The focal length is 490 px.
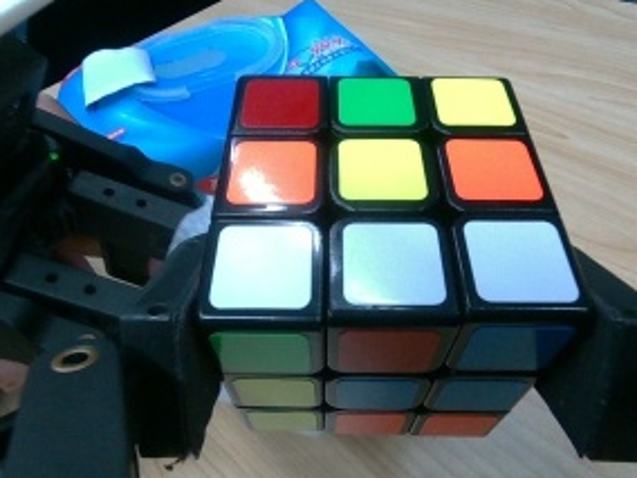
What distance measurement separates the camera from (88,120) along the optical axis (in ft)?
0.92

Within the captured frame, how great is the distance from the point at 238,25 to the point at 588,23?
281 millimetres

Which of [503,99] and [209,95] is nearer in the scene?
[503,99]

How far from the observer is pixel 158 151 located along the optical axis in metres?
0.26

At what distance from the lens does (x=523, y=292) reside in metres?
0.07

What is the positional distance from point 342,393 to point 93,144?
0.11m

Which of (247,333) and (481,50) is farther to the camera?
(481,50)

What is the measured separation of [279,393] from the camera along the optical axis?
87 millimetres

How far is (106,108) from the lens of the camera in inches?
11.08

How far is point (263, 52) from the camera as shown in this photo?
0.30 metres

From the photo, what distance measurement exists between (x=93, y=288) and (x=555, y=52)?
1.219ft

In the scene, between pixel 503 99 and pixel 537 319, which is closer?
pixel 537 319

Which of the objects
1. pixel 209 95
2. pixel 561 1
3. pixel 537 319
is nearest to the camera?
pixel 537 319

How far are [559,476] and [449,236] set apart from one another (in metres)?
0.15

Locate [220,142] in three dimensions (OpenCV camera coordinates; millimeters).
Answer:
(-53, -53, 267)

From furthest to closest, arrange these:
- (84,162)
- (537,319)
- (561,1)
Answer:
(561,1)
(84,162)
(537,319)

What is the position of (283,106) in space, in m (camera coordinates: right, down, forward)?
(-0.006, -0.024, 0.090)

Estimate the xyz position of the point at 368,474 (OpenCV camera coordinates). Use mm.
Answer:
(20, 91, 186)

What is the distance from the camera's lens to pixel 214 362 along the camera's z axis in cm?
8.0

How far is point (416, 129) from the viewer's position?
88 mm

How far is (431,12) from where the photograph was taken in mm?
446

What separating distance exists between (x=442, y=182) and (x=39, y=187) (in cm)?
11.0

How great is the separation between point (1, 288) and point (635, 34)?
1.433ft
